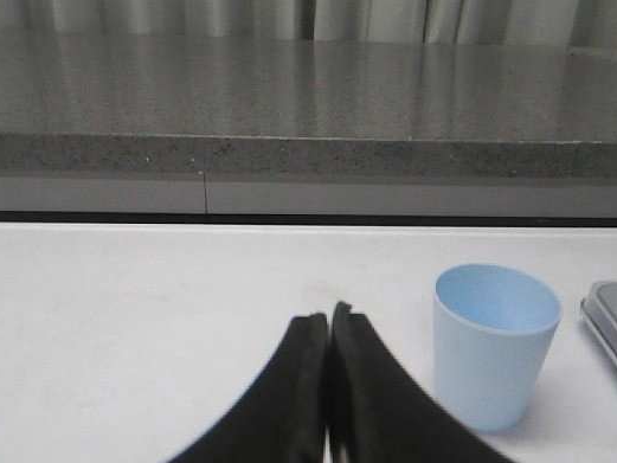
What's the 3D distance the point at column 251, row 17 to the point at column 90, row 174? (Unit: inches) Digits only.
26.4

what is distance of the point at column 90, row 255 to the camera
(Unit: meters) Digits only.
0.548

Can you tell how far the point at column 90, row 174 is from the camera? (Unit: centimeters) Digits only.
58.3

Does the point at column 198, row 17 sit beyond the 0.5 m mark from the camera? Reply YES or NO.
YES

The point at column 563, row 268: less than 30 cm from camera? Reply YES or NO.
NO

